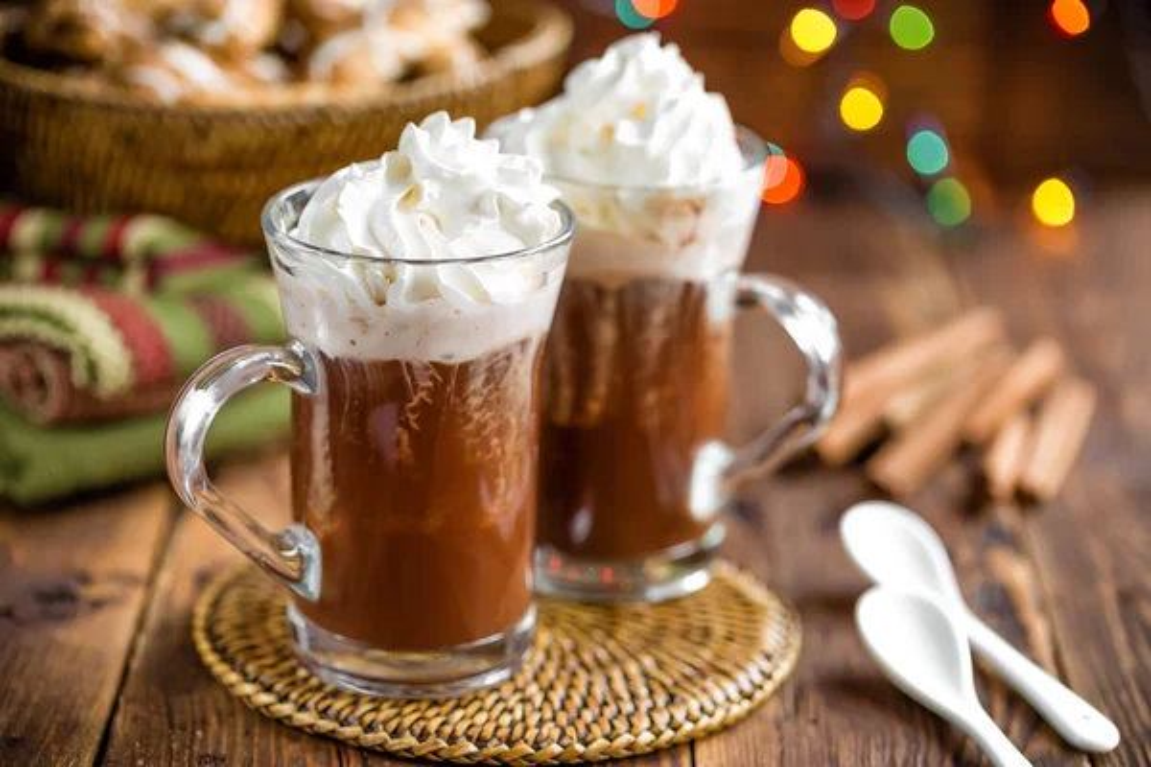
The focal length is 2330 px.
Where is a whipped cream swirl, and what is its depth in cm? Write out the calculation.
Location: (424, 250)
Edge pixels: (286, 300), (559, 192)
Apparent span = sqrt((559 - 286)^2 + (300 - 192)^2) = 294 px
Real span ≈ 7.5 cm
Distance from the camera = focal length * real span / apparent span = 2330 * 7.5 / 294 = 59.4 cm
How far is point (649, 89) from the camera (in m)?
0.67
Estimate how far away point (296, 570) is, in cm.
63.7
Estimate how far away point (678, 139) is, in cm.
65.8
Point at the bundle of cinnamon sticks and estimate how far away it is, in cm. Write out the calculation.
Location: (963, 409)
Edge pixels: (839, 413), (1094, 409)
Apparent span = sqrt((1094 - 839)^2 + (413 - 409)^2) = 255 px
Real span ≈ 9.4 cm
Distance from the camera = focal length * real span / apparent span = 2330 * 9.4 / 255 = 85.9 cm
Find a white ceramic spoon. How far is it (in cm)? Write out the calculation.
Location: (935, 580)
Edge pixels: (852, 507), (1109, 750)
Apparent span = sqrt((1109 - 852)^2 + (750 - 507)^2) = 354 px
Real span ≈ 10.7 cm
Distance from the camera = focal length * real span / apparent span = 2330 * 10.7 / 354 = 70.4 cm
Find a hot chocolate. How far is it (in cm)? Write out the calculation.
Location: (405, 413)
Edge pixels: (382, 689), (428, 119)
Apparent span = sqrt((428 - 382)^2 + (689 - 119)^2) = 572 px
Real span ≈ 15.1 cm
Distance from the camera = focal length * real span / apparent span = 2330 * 15.1 / 572 = 61.5 cm
